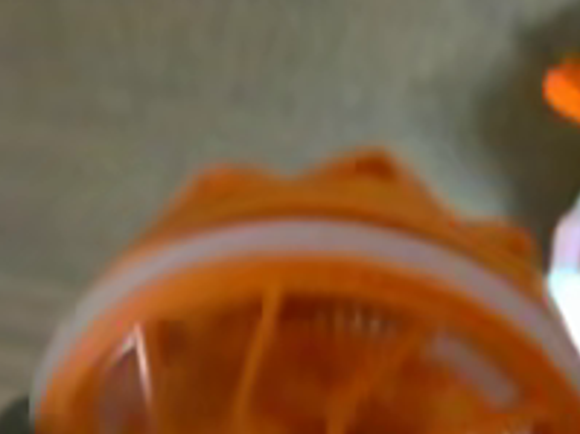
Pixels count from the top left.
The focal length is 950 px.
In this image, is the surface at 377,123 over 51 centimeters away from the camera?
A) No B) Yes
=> A)
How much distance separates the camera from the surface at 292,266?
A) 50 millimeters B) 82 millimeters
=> B)
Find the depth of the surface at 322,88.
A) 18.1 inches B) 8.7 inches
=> B)
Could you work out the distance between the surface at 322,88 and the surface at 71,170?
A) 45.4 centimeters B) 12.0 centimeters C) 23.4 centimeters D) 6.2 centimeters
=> D)
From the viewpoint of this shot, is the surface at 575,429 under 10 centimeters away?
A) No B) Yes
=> B)
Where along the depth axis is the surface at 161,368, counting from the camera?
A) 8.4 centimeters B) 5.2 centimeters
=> A)
